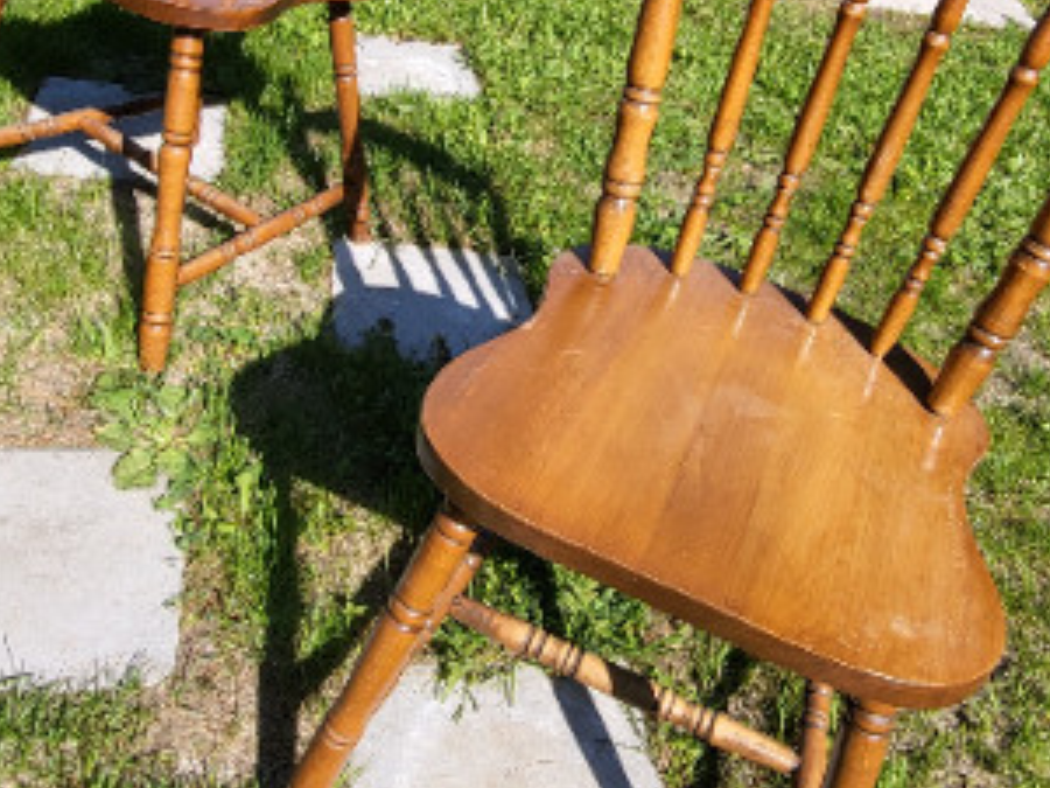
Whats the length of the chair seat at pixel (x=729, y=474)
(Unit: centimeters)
43.6
